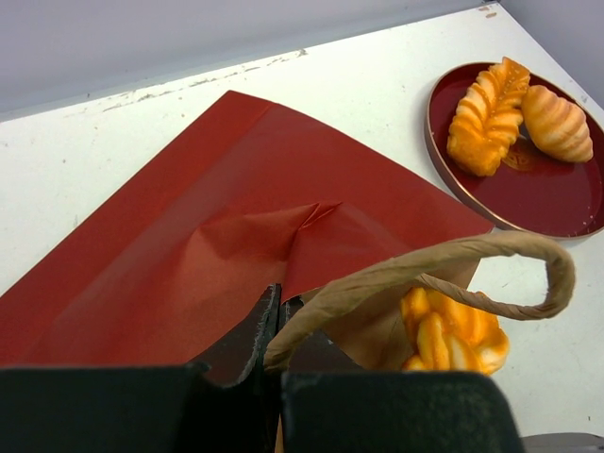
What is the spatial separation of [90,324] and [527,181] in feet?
1.790

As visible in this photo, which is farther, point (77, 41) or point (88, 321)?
point (77, 41)

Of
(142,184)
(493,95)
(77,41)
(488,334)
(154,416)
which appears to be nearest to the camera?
(154,416)

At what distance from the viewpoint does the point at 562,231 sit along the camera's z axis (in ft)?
1.579

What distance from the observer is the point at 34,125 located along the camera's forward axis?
0.409 meters

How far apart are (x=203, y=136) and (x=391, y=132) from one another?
0.842 feet

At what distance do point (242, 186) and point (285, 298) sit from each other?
8.37 inches

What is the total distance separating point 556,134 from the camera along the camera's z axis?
0.494m

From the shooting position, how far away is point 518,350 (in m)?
0.404

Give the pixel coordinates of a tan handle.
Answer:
[453,260]

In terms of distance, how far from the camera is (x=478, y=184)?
488 millimetres

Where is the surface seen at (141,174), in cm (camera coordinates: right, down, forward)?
(-16.8, -5.6, 36.7)

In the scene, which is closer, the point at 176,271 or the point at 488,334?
the point at 488,334

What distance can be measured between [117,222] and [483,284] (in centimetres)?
40.0

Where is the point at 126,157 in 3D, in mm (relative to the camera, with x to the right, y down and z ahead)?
(-205, -82, 413)

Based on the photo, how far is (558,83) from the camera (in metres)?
0.627

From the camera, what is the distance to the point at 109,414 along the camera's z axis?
0.031m

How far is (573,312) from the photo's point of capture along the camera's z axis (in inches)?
17.28
